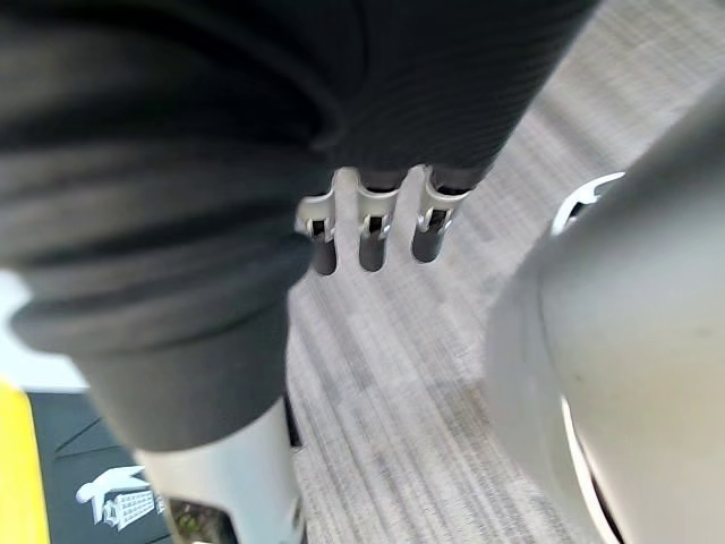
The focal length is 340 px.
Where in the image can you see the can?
(68, 477)

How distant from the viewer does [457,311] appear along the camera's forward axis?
57.4cm

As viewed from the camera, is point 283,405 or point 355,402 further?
point 355,402

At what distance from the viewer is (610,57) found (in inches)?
21.09

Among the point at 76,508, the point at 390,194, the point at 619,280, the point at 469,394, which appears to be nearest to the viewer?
the point at 619,280

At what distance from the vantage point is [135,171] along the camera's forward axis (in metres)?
0.041

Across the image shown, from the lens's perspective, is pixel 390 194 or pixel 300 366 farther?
pixel 300 366

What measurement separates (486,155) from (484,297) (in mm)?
507

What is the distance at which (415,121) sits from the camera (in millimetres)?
62

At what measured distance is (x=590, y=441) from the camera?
0.368ft

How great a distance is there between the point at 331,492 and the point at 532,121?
73.1 cm

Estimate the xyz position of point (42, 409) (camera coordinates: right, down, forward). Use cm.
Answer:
(-33.9, 13.4, 37.2)

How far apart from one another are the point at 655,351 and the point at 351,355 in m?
0.573

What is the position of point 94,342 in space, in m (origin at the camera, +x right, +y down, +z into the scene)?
(-0.036, 0.008, 0.048)

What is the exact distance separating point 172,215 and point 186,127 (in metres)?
0.011

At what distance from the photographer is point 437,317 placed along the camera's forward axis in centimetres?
58.5

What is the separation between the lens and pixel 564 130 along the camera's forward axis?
54.9 centimetres

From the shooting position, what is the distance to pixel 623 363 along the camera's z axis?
0.094m
